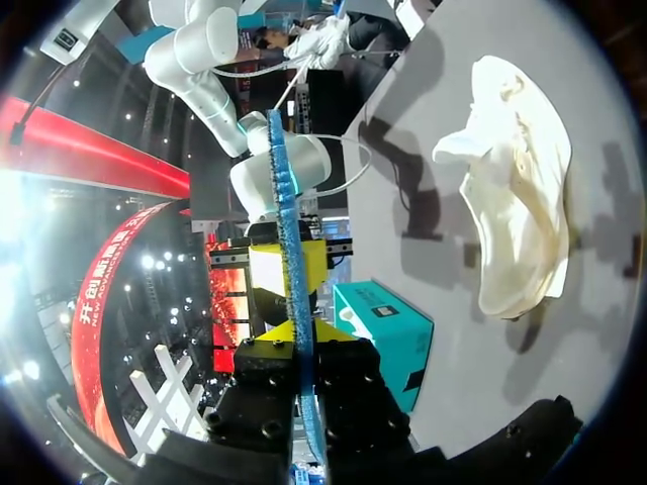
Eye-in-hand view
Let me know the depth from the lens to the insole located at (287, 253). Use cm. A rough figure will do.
8 centimetres

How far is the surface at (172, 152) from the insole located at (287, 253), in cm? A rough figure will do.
597 centimetres

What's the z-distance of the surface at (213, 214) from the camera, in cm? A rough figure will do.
219 centimetres

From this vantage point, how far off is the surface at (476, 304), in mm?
259 millimetres

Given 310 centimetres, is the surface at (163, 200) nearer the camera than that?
no

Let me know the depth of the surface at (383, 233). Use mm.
619 millimetres

